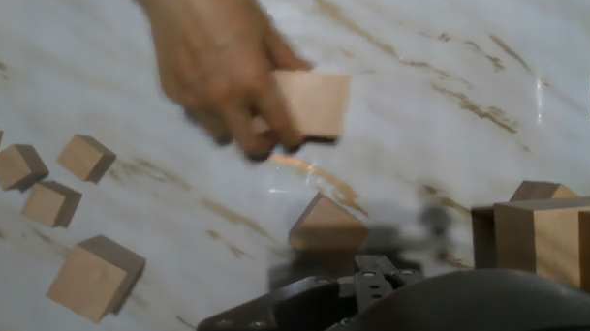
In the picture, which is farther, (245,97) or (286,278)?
(286,278)

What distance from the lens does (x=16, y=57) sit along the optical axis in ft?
1.327

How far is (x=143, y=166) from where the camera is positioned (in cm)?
40.8

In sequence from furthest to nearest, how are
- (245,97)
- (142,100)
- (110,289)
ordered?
(142,100) → (110,289) → (245,97)

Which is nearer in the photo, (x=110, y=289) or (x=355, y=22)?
(x=110, y=289)

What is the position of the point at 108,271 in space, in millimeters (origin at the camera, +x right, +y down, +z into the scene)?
(-153, 87, 361)

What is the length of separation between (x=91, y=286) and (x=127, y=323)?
0.225 ft

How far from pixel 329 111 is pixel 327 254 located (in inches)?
4.66

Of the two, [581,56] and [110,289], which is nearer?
[110,289]

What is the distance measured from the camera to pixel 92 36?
40.5cm

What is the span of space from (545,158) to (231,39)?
31.0cm

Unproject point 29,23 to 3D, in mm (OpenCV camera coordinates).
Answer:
(-244, -130, 404)

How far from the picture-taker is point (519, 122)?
16.18 inches

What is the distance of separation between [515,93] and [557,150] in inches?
2.62

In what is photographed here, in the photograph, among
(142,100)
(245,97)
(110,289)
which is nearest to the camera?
(245,97)

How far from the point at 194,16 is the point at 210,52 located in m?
0.026

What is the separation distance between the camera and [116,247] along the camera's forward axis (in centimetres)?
39.8

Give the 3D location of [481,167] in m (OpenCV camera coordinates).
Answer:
(0.175, 0.002, 0.411)

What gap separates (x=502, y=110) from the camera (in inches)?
16.17

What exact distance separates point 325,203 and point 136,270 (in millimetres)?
178

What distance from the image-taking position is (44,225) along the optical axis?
37.9 centimetres

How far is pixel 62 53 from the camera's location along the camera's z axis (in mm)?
405

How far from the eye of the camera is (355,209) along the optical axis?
41.0 centimetres
